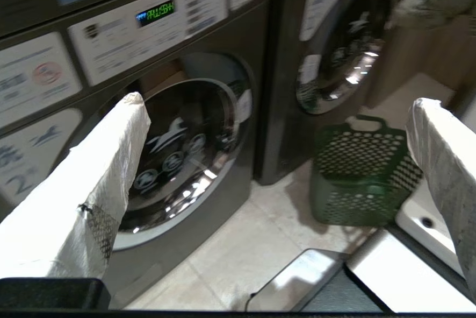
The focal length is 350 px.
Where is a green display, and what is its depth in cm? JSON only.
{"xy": [158, 12], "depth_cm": 54.7}
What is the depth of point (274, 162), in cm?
132.9
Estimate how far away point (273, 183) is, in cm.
148.0
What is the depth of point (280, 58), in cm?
91.8
